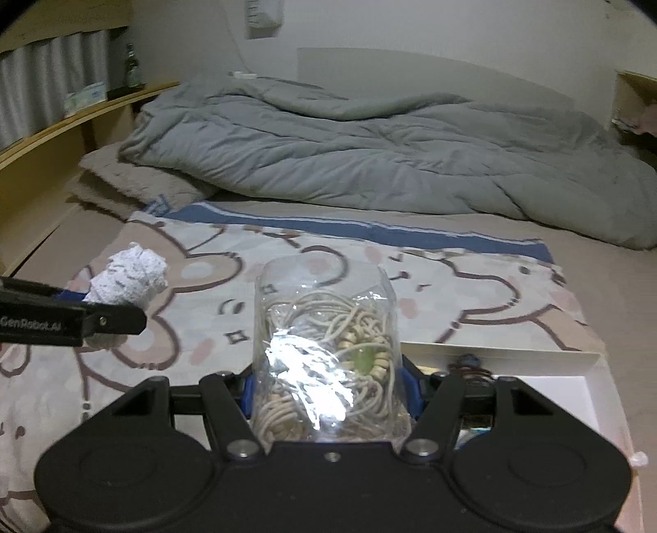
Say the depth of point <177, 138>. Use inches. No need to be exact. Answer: Estimated at 25in.
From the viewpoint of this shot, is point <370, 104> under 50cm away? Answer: no
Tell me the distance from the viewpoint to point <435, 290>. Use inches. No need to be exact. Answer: 19in or so.
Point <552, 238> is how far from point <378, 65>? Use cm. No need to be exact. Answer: It's about 86cm.
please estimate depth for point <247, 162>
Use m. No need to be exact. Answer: Its depth is about 0.69m.
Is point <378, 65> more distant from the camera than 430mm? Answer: yes
